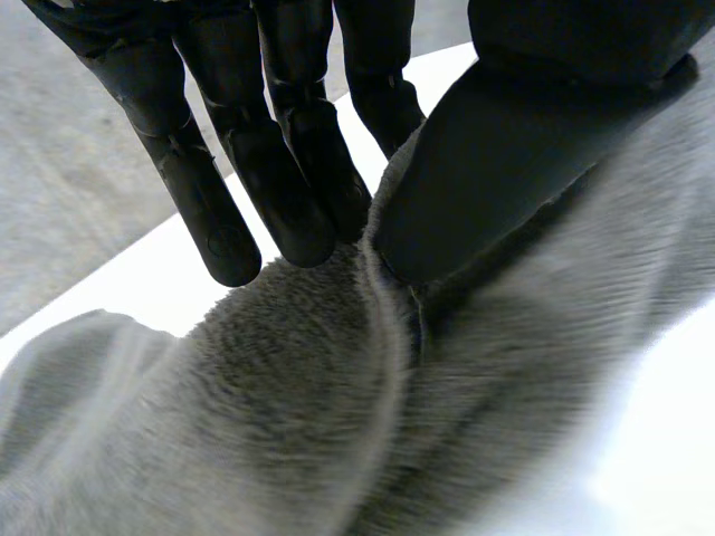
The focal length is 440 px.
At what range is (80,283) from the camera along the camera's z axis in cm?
57.9

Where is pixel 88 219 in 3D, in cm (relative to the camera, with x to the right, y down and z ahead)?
(-36.3, -7.0, 58.6)

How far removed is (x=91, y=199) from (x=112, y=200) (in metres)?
0.026

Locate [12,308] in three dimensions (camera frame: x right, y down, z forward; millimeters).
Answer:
(-431, 46, 542)

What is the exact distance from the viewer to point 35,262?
0.552 meters

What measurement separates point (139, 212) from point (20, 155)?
14.9 cm

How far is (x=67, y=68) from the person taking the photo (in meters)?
0.547

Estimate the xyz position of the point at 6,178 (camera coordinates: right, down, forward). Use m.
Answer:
(-0.423, -0.112, 0.521)

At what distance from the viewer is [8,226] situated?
529 mm

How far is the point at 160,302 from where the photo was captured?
0.411m

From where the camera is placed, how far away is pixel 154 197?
0.639m

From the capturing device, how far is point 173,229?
589mm

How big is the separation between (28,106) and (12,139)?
0.044 meters

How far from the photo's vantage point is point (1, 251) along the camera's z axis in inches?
20.75

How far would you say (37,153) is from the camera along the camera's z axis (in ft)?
1.765

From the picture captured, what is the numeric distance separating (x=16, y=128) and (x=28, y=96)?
0.042 metres
